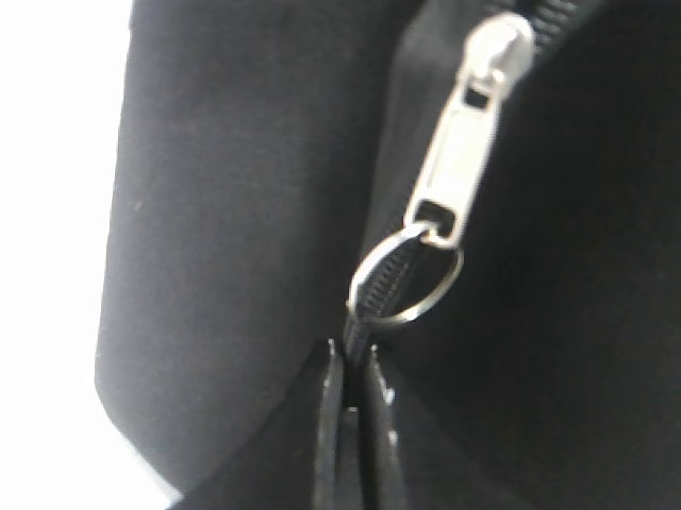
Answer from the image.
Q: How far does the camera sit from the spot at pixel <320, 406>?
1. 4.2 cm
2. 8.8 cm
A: 2.
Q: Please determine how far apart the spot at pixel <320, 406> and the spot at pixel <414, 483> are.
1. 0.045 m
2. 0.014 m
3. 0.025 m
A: 3.
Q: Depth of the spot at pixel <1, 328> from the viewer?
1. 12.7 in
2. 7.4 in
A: 2.
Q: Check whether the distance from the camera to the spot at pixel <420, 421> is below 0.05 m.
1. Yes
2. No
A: 2.
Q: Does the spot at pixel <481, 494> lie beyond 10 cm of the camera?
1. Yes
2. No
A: 2.
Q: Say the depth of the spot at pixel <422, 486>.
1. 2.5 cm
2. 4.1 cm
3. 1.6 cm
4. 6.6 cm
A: 4.
